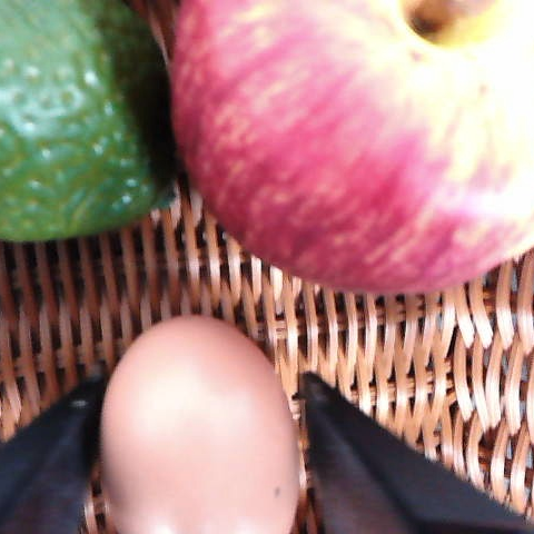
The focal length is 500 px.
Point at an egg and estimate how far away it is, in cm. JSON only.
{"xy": [200, 447], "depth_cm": 9.4}
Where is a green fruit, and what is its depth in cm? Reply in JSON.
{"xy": [8, 119], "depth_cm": 7.4}
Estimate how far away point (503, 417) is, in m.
0.126
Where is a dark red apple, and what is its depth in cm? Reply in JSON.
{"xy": [364, 138], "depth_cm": 5.5}
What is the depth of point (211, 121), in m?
0.064
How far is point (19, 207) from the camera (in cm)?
8.3
